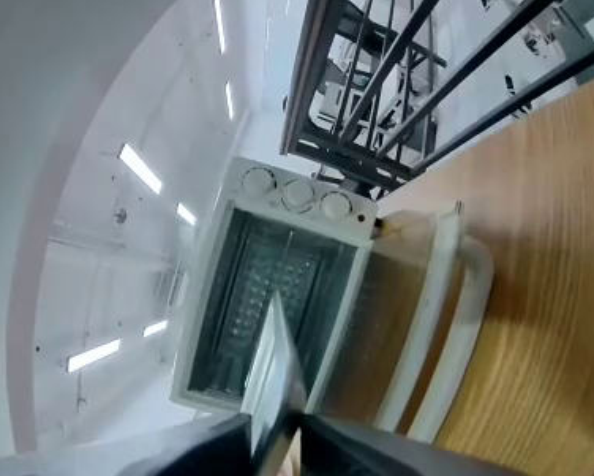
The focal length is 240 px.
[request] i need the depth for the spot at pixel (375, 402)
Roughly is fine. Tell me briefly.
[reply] 0.23 metres.
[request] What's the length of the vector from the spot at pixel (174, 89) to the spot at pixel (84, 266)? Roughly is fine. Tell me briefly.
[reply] They're about 3.20 metres apart.
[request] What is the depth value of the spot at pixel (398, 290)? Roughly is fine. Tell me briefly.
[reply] It's about 0.30 metres away.
